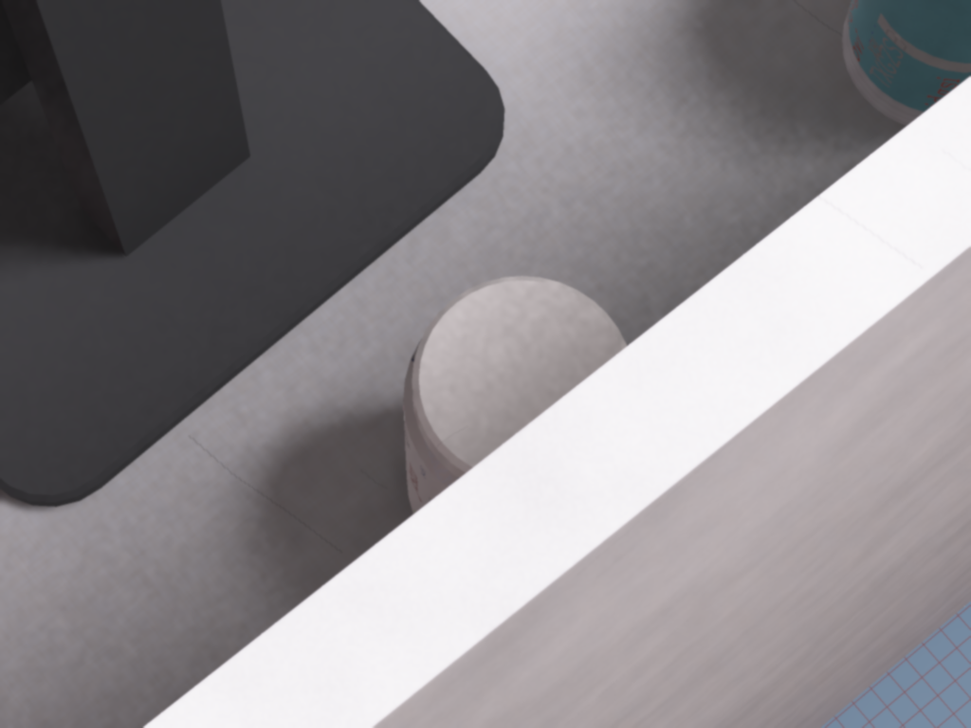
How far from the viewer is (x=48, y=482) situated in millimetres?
847

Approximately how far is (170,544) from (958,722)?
40.87 inches

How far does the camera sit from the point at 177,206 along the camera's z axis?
34.16 inches

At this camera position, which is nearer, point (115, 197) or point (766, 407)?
point (766, 407)

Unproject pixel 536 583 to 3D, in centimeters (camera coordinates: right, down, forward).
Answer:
(0.7, 3.1, 36.5)

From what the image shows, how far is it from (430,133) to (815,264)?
0.514m

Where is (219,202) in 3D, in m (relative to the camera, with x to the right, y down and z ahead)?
(-0.091, -0.055, 0.876)

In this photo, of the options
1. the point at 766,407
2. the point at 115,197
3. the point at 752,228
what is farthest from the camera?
the point at 752,228

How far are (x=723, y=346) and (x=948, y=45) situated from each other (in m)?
0.482

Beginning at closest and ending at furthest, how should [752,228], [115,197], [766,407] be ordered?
[766,407] → [115,197] → [752,228]

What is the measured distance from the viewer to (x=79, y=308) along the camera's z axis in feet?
2.835

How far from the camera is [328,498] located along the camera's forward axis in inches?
33.74

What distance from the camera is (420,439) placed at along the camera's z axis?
29.78 inches

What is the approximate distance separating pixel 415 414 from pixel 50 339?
0.551 feet

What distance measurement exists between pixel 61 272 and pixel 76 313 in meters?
0.016

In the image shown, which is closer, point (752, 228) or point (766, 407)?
point (766, 407)

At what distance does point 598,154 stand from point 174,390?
0.169 metres

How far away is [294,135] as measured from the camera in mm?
884

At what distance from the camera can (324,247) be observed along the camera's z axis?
87.2 cm

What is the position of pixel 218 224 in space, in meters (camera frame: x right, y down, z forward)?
(-0.091, -0.047, 0.874)

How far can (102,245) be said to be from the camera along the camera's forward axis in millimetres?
871

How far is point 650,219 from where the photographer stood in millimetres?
888
